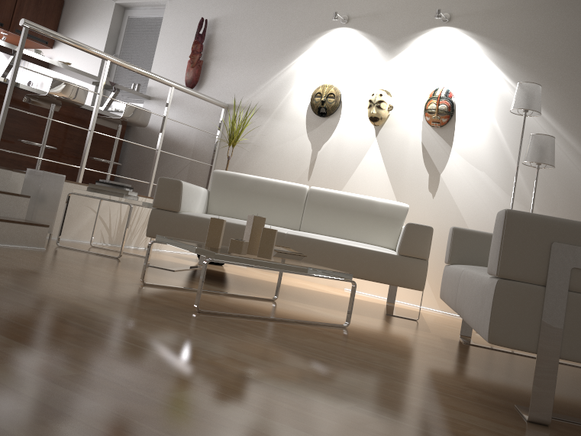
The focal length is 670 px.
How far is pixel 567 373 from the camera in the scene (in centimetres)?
310

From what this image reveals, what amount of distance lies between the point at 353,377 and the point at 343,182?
3.76 meters

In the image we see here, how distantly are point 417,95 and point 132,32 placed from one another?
382cm

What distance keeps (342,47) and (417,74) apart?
0.81 m

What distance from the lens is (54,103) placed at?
6.11 m

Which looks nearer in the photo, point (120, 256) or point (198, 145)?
point (120, 256)

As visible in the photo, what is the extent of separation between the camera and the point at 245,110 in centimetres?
644

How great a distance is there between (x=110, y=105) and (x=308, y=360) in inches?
213

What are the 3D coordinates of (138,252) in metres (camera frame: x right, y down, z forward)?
(-1.21, 0.27, 5.45)

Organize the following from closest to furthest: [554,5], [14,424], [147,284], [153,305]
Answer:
1. [14,424]
2. [153,305]
3. [147,284]
4. [554,5]

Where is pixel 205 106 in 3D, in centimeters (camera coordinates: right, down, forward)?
(-86, -113, 672)

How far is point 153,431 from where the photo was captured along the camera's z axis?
4.13 ft

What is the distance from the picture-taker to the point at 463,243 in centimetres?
350

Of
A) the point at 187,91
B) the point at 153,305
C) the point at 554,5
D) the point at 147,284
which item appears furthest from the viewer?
the point at 187,91

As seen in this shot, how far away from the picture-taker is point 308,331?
288cm

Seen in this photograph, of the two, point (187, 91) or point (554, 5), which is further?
point (187, 91)

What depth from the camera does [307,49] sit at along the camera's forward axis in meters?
6.13

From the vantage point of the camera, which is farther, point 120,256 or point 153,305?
point 120,256

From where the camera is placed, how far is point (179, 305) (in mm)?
2899

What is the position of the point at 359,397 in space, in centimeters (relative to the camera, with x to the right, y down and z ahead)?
(18, 47, 183)

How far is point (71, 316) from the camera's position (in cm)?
220

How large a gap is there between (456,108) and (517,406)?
3555 millimetres

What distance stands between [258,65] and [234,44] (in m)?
0.42
